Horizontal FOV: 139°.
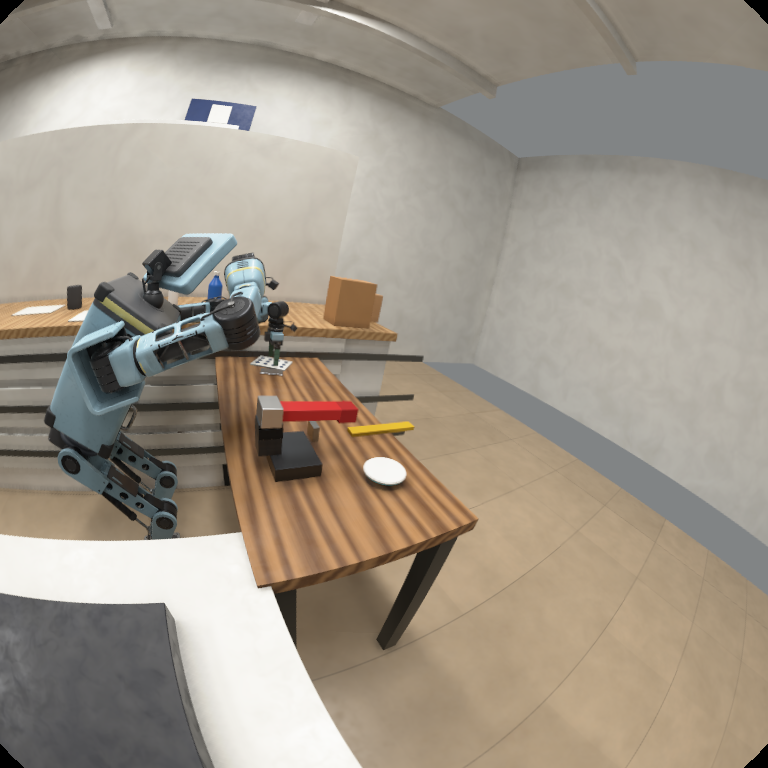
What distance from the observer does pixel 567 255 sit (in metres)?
3.988

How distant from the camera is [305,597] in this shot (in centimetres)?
114.9

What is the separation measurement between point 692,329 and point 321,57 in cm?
561.6

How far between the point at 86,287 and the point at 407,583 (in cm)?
249.3

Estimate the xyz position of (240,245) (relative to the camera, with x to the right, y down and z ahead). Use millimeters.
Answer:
(-987, -953, 1888)

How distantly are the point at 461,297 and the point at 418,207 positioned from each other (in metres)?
1.692

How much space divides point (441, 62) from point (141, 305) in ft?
12.215

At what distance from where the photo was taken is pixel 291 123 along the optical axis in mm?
2728

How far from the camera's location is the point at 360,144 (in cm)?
322.9

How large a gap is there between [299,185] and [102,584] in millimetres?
2371

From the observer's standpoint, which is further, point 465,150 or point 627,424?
point 465,150

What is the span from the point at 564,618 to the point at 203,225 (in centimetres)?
317.3

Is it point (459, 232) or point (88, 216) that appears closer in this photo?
point (88, 216)

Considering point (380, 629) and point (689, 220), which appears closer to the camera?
point (380, 629)

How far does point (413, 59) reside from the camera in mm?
2274

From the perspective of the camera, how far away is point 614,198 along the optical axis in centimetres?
314.1

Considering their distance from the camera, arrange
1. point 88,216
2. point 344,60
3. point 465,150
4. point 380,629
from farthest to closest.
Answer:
1. point 465,150
2. point 344,60
3. point 88,216
4. point 380,629

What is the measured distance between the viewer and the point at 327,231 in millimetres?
2153

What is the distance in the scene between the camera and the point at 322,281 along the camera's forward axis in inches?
90.68

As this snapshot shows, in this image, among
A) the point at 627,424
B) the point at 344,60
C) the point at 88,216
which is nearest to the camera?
the point at 88,216

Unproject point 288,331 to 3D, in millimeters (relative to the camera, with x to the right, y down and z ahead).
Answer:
(-471, -259, 1504)

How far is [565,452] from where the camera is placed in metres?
2.991

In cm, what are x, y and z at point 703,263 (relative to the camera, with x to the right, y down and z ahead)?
(388.4, -146.5, 223.9)
